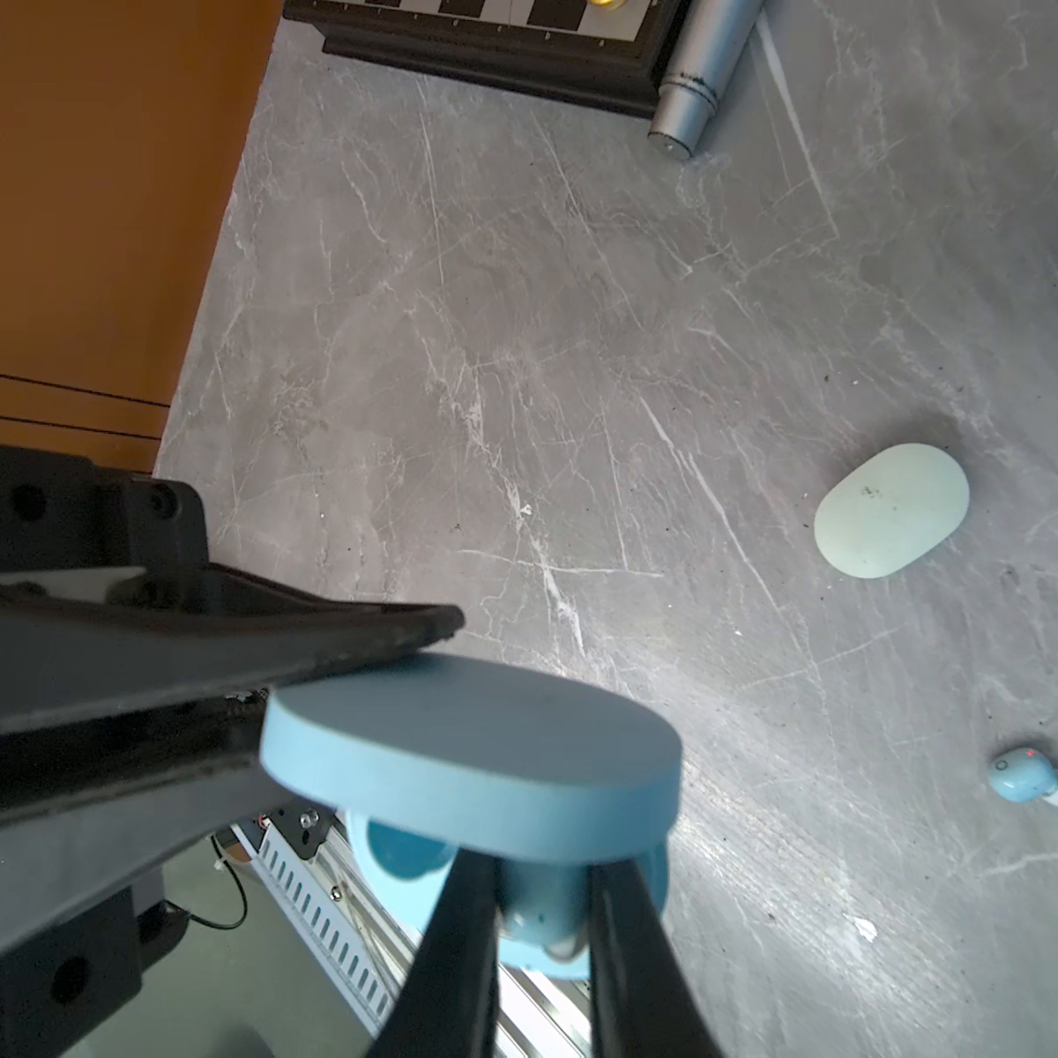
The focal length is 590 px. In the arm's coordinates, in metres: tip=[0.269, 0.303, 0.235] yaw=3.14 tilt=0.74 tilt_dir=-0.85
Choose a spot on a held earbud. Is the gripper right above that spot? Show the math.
Held earbud: at (539, 915)
Going straight down, the gripper lands at: (777, 652)
Error right in the picture ≈ 0.008 m, ignoring height (the point only appears left of the landing spot because of the viewpoint)
Error up in the picture ≈ -0.001 m
Picture right, in the arm's axes = (cos(yaw), sin(yaw)) = (cos(3.14), sin(3.14)) = (-1.000, 0.002)
Picture up, in the arm's axes = (-sin(yaw), cos(yaw)) = (-0.002, -1.000)
Move = error right × picture right + error up × picture up = 0.008 × (-1.000, 0.002) + (-0.001) × (-0.002, -1.000) = (-0.008, 0.001) m
Target = tip + move = (0.269, 0.303) + (-0.008, 0.001) = (0.261, 0.304) m
Length of the move = √((-0.008)² + 0.001²) = 0.008 m
Lined up (within 0.02 m)? 0.008 < 0.02, so yes
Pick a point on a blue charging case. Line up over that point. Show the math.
Blue charging case: at (468, 761)
Going straight down, the gripper lands at: (777, 652)
Error right in the picture ≈ 0.008 m, ignoring height (the point only appears left of the landing spot because of the viewpoint)
Error up in the picture ≈ 0.022 m, ignoring height (the point only appears below the landing spot because of the viewpoint)
Picture right, in the arm's axes = (cos(yaw), sin(yaw)) = (cos(3.14), sin(3.14)) = (-1.000, 0.002)
Picture up, in the arm's axes = (-sin(yaw), cos(yaw)) = (-0.002, -1.000)
Move = error right × picture right + error up × picture up = 0.008 × (-1.000, 0.002) + 0.022 × (-0.002, -1.000) = (-0.008, -0.022) m
Target = tip + move = (0.269, 0.303) + (-0.008, -0.022) = (0.261, 0.281) m
Length of the move = √((-0.008)² + (-0.022)²) = 0.023 m
Lined up before the move (within 0.02 m)? 0.023 ≥ 0.02, so no
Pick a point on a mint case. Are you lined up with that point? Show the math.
Mint case: at (891, 510)
Going straight down, the gripper lands at: (777, 652)
Error right in the picture ≈ 0.050 m
Error up in the picture ≈ 0.060 m
Picture right, in the arm's axes = (cos(yaw), sin(yaw)) = (cos(3.14), sin(3.14)) = (-1.000, 0.002)
Picture up, in the arm's axes = (-sin(yaw), cos(yaw)) = (-0.002, -1.000)
Move = error right × picture right + error up × picture up = 0.050 × (-1.000, 0.002) + 0.060 × (-0.002, -1.000) = (-0.050, -0.060) m
Target = tip + move = (0.269, 0.303) + (-0.050, -0.060) = (0.219, 0.243) m
Length of the move = √((-0.050)² + (-0.060)²) = 0.078 m
Lined up (within 0.02 m)? 0.078 ≥ 0.02, so no
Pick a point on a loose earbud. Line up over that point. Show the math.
Loose earbud: at (1024, 777)
Going straight down, the gripper lands at: (777, 652)
Error right in the picture ≈ 0.089 m
Error up in the picture ≈ -0.036 m
Picture right, in the arm's axes = (cos(yaw), sin(yaw)) = (cos(3.14), sin(3.14)) = (-1.000, 0.002)
Picture up, in the arm's axes = (-sin(yaw), cos(yaw)) = (-0.002, -1.000)
Move = error right × picture right + error up × picture up = 0.089 × (-1.000, 0.002) + (-0.036) × (-0.002, -1.000) = (-0.089, 0.036) m
Target = tip + move = (0.269, 0.303) + (-0.089, 0.036) = (0.180, 0.339) m
Length of the move = √((-0.089)² + 0.036²) = 0.096 m
Lined up before the move (within 0.02 m)? 0.096 ≥ 0.02, so no
